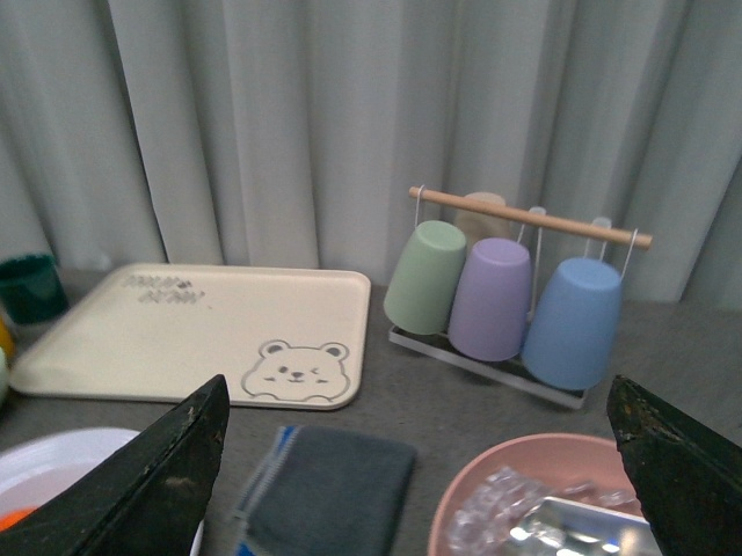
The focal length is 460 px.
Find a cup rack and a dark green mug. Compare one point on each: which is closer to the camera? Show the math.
Cup rack: at (511, 373), depth ≈ 49.8 cm
Dark green mug: at (31, 294), depth ≈ 58.2 cm
Depths: 49.8 < 58.2
Answer: cup rack
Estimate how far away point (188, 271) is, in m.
0.702
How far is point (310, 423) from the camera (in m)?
0.458
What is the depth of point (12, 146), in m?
0.622
